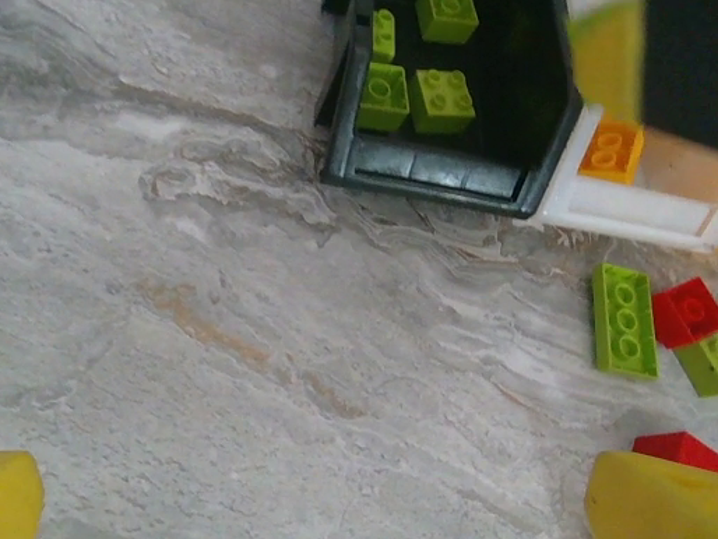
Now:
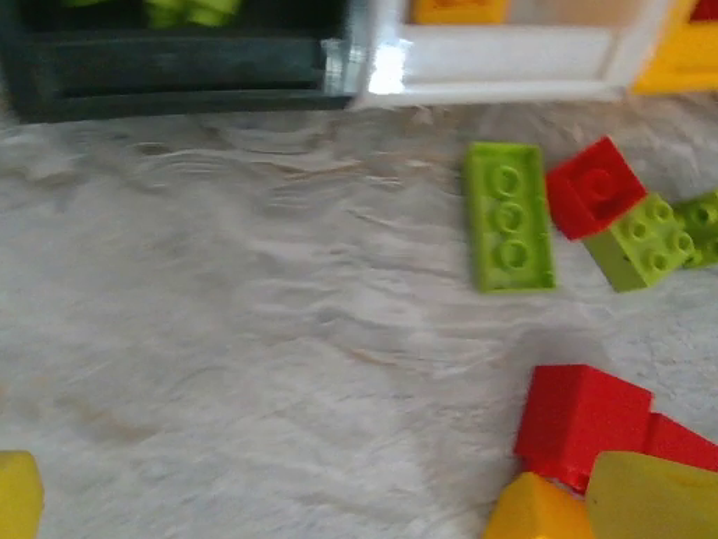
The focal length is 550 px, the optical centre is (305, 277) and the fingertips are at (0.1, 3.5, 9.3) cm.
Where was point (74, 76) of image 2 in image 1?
[367, 161]
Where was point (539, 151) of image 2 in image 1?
[648, 279]
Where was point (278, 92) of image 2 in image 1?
[486, 199]
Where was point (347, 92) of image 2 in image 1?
[529, 209]
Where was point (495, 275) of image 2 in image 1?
[613, 358]
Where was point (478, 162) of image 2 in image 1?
[604, 277]
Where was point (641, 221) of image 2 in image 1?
out of view
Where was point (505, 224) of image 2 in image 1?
[622, 324]
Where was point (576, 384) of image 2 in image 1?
[674, 448]
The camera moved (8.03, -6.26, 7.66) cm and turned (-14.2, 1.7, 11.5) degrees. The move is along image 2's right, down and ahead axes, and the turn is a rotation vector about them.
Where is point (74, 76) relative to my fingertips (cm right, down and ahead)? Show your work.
Match in image 1: (367, 161)
Lens distortion: small
Corrected for the turn = (367, 161) rotated by (14.2, -1.7, -11.5) degrees = (314, -1)
Disparity in x = 314 − 74 = 240 px
Pixels from centre = 314 − 305 = 9 px
Depth = (focal length × move right − pixels from centre × move ahead) ÷ disparity = (550 × 8.03 − 9 × 7.66) ÷ 240 = (4416.5 − 68.94) ÷ 240 = 4347.56 ÷ 240 = 18.1 cm
Right of the camera = (x − centre x) × depth ÷ focal length = (74 − 305) × 18.1 ÷ 550 = -7.6 cm
Down from the camera = (y − centre y) × depth ÷ focal length = (76 − 277) × 18.1 ÷ 550 = -6.6 cm
Offset = (right, down, depth) − fingertips = (-7.6, -6.6, 18.1) − (0.1, 3.5, 9.3) = (-7.7, -10.1, 8.8) cm
Between the fingers? no
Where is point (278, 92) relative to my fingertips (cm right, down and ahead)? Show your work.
Match in image 1: (486, 199)
Lens distortion: small
Corrected for the turn = (486, 199) rotated by (14.2, -1.7, -11.5) degrees = (447, 17)
Disparity in x = 447 − 278 = 169 px
Pixels from centre = 447 − 305 = 142 px
Depth = (focal length × move right − pixels from centre × move ahead) ÷ disparity = (550 × 8.03 − 142 × 7.66) ÷ 169 = (4416.5 − 1087.72) ÷ 169 = 3328.78 ÷ 169 = 19.7 cm
Right of the camera = (x − centre x) × depth ÷ focal length = (278 − 305) × 19.7 ÷ 550 = -1.0 cm
Down from the camera = (y − centre y) × depth ÷ focal length = (92 − 277) × 19.7 ÷ 550 = -6.6 cm
Offset = (right, down, depth) − fingertips = (-1.0, -6.6, 19.7) − (0.1, 3.5, 9.3) = (-1.1, -10.1, 10.4) cm
Between the fingers? no
